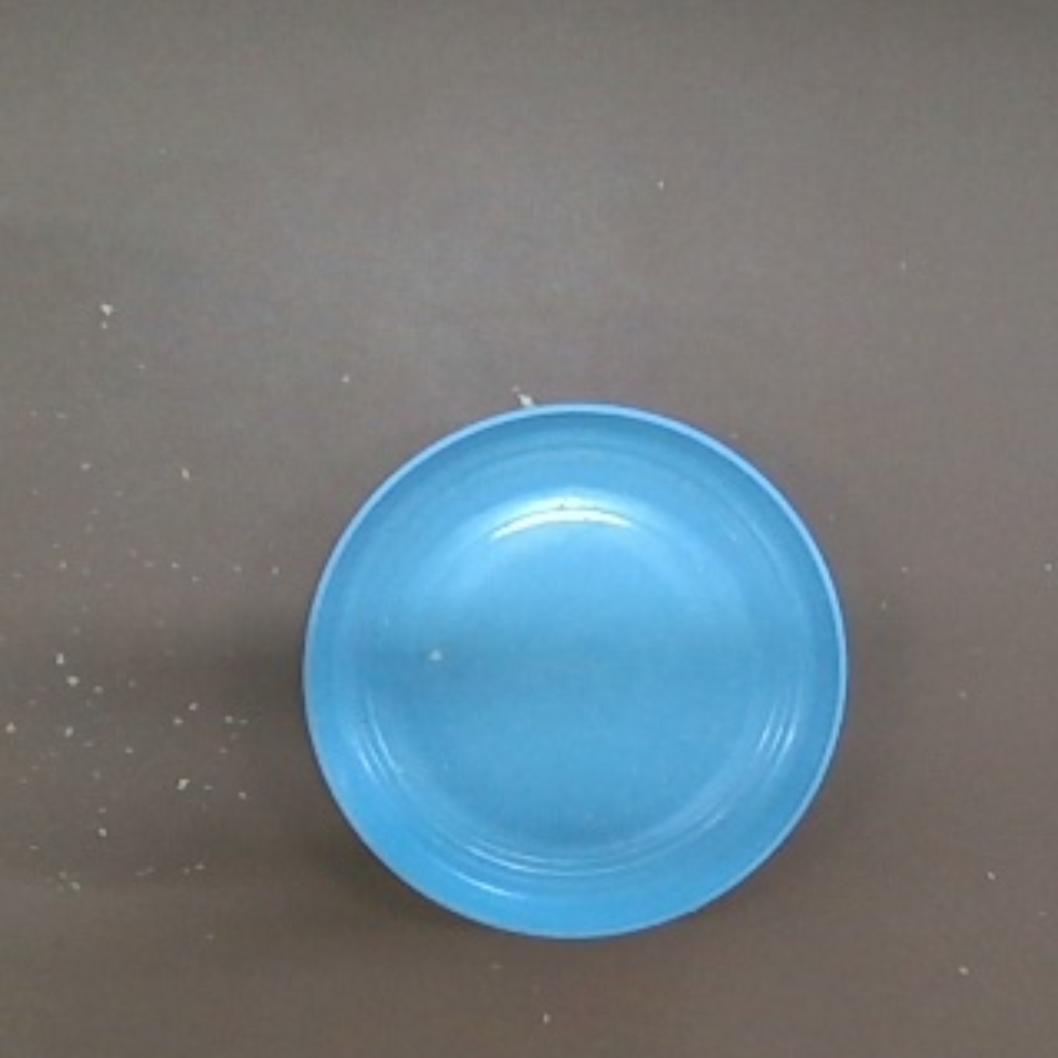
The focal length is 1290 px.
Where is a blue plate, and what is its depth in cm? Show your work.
Position in the image: (575, 671)
Edge pixels: (303, 671), (847, 671)
Size in pixels = 847 - 303 = 544 px
Actual size ~ 19.8 cm
Depth = focal length * actual size / size in pixels = 1290 * 19.8 / 544 = 47.0 cm
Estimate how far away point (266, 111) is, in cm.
45.6
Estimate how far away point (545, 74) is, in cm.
46.1
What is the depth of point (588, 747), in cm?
49.1
